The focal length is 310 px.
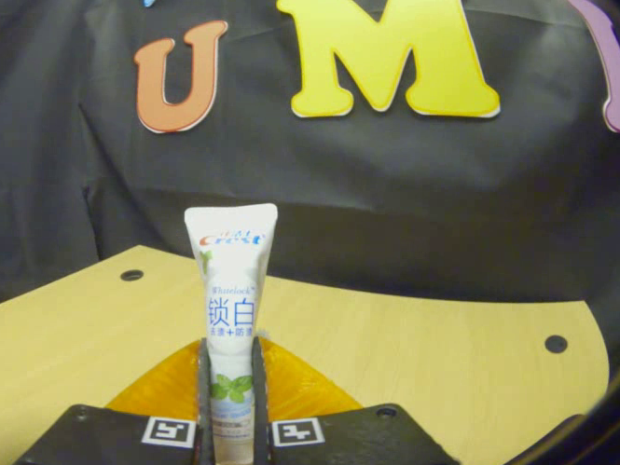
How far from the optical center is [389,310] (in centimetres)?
44.6

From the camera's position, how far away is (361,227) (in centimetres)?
49.6

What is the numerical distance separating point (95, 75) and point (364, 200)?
896mm

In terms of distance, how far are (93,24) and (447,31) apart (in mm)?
1085

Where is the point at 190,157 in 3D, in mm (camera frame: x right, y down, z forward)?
(-241, -176, 559)

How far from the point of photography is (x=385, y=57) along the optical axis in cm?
38.5

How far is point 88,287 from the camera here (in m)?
0.46

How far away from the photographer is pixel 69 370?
0.820 feet

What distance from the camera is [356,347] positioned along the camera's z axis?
36.6 cm

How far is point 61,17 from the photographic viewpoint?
0.49m

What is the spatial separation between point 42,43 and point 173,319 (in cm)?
109.1

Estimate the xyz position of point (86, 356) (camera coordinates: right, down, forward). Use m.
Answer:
(-0.282, 0.203, 0.285)

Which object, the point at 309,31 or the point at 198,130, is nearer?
the point at 309,31

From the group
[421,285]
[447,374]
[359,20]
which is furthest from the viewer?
[421,285]

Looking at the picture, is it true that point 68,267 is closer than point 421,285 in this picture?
No

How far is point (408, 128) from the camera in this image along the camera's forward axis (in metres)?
0.42

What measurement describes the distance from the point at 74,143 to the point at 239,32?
67.6cm

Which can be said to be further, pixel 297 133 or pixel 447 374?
pixel 297 133

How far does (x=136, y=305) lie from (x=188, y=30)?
67.9 cm

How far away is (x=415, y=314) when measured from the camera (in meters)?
0.44

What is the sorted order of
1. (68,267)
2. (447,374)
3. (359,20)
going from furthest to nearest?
(68,267) → (359,20) → (447,374)

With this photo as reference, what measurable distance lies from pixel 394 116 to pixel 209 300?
16.48 inches

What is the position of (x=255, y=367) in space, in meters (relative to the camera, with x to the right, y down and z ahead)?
(-0.019, 0.063, 0.110)
